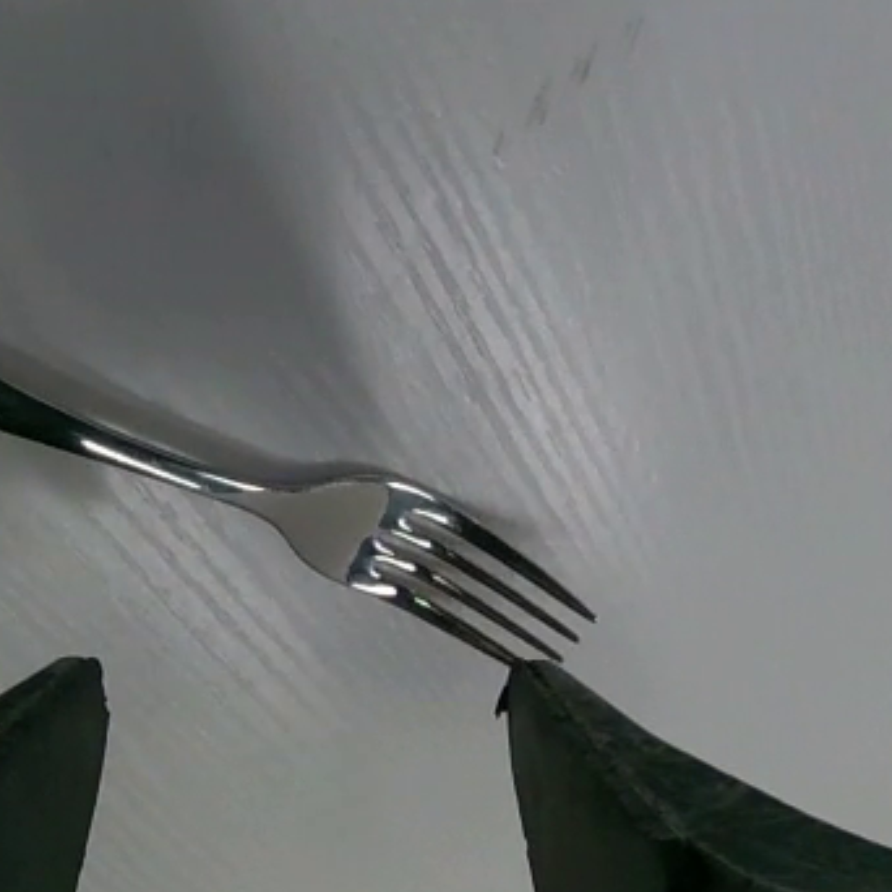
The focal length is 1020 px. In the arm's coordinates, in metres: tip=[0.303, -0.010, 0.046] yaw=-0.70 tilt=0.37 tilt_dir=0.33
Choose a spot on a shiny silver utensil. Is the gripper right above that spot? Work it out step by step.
Shiny silver utensil: at (374, 530)
Spot straight below the gripper: (270, 554)
Offset right in the picture: about 0.018 m
Offset up in the picture: about 0.003 m
Picture right, in the arm's axes = (cos(yaw), sin(yaw)) = (cos(-0.70), sin(-0.70)) = (0.765, -0.644)
Picture up, in the arm's axes = (-sin(yaw), cos(yaw)) = (0.644, 0.765)
Move = offset right * picture right + offset up * picture up = 0.018 * (0.765, -0.644) + 0.003 * (0.644, 0.765) = (0.016, -0.009) m
New position = tip + move = (0.303, -0.010) + (0.016, -0.009) = (0.319, -0.019) m
Distance to move = sqrt(0.016^2 + (-0.009)^2) = 0.018 m
Lined up (within 0.02 m)? 0.018 < 0.02, so yes
